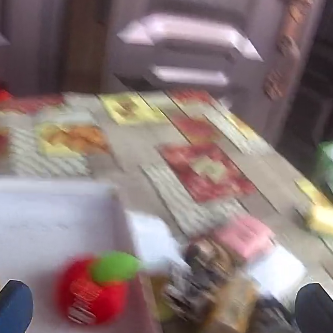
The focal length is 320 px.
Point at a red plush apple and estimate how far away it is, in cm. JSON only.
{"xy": [92, 293], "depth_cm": 26.4}
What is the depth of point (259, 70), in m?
1.072
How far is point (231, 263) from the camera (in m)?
0.375
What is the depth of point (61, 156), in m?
0.500
